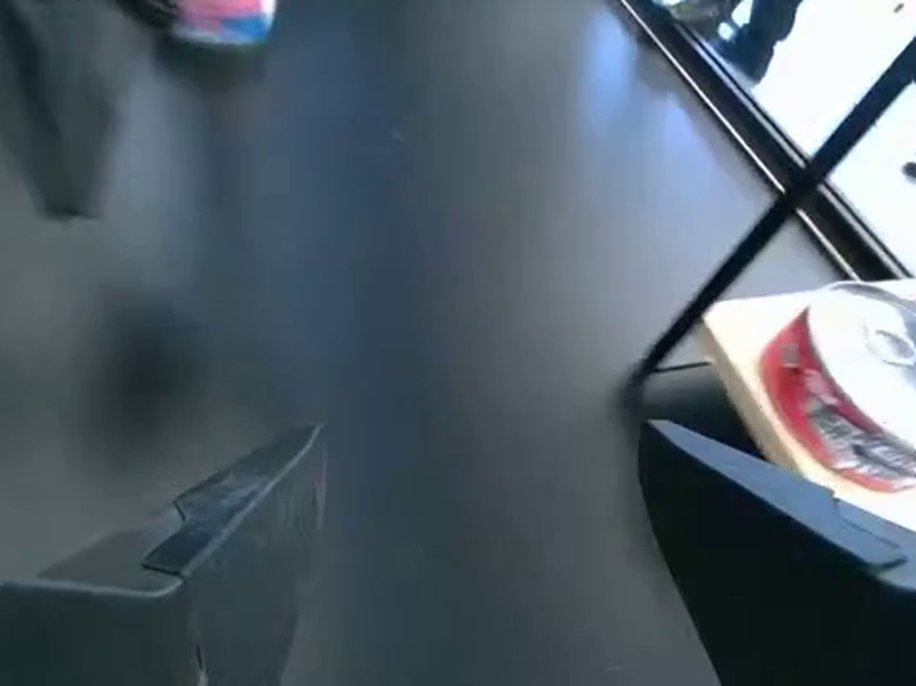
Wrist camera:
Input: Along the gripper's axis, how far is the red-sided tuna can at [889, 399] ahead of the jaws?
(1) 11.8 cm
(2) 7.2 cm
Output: 1
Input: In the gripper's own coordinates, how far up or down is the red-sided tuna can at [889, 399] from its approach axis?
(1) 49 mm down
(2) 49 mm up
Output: 1
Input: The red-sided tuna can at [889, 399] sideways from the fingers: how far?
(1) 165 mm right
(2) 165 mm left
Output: 1
